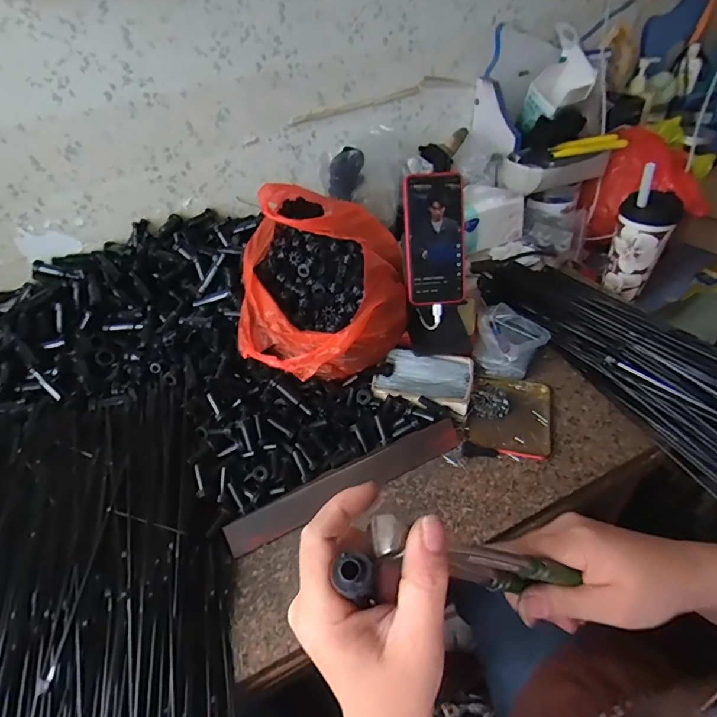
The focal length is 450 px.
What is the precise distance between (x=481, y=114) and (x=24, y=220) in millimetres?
814

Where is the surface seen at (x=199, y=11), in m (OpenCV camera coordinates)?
(-0.222, -0.482, 0.634)

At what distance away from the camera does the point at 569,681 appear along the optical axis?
1.587 ft

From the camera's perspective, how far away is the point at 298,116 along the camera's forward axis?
30.05 inches

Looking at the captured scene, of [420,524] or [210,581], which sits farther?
[210,581]

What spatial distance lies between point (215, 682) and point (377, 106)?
86.8cm

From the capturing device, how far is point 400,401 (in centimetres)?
56.4

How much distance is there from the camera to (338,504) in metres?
0.23

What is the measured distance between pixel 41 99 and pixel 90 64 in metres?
0.08

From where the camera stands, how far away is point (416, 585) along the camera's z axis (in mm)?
198

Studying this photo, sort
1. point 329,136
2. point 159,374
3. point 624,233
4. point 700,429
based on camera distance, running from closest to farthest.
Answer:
1. point 700,429
2. point 159,374
3. point 624,233
4. point 329,136

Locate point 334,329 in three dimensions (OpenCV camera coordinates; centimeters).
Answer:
(-3.0, -3.7, 57.3)

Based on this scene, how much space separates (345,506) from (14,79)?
722mm

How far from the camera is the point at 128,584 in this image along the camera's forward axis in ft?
1.34

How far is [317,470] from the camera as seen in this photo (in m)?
0.54

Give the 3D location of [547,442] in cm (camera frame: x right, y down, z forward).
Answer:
(22.9, 10.2, 54.4)

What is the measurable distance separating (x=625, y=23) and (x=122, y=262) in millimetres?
1099

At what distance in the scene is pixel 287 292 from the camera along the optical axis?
614 millimetres

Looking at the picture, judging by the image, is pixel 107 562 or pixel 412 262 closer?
pixel 107 562

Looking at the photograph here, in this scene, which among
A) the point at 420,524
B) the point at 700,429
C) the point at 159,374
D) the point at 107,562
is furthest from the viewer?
the point at 159,374

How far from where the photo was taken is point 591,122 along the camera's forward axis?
2.963 ft

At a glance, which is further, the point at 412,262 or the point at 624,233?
the point at 624,233

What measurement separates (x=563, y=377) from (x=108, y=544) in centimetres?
57.7
